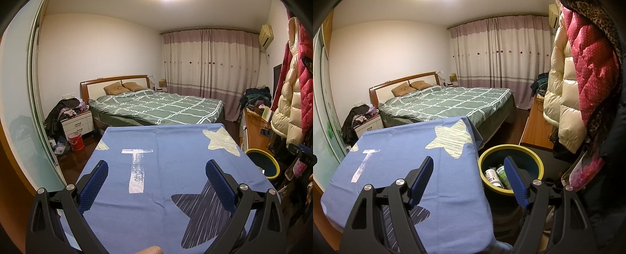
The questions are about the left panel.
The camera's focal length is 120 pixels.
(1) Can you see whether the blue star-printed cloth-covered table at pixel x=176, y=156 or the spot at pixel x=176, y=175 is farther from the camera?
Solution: blue star-printed cloth-covered table at pixel x=176, y=156
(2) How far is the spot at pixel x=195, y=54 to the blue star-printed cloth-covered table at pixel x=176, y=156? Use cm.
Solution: 333
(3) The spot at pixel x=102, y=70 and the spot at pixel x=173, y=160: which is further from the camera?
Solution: spot at pixel x=102, y=70
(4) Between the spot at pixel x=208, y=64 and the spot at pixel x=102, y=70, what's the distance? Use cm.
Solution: 262
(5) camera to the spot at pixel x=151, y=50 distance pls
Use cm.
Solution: 304
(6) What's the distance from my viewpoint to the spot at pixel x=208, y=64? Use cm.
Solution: 261
